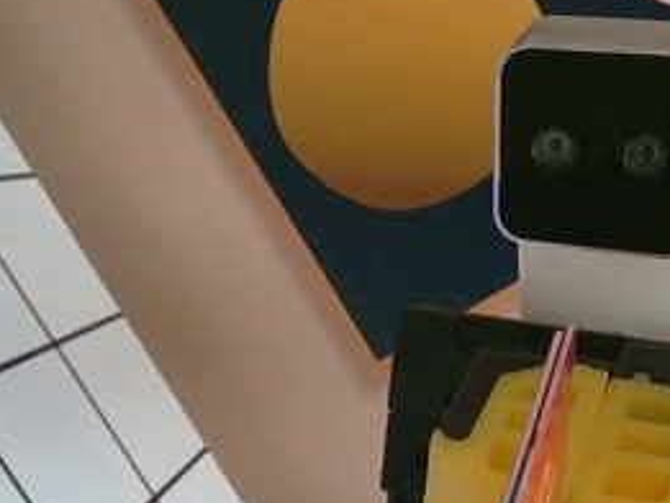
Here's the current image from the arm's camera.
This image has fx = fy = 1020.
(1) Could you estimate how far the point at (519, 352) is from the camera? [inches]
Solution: It's roughly 7.8 inches from the lens.
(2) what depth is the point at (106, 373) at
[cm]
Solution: Close to 58.9 centimeters.
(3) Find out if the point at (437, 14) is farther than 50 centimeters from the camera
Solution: Yes.
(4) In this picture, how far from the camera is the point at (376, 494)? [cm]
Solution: I'd estimate 69.3 centimeters.
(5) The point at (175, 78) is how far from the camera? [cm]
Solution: About 69.4 centimeters.
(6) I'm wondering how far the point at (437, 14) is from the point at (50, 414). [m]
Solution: About 0.344 meters apart.
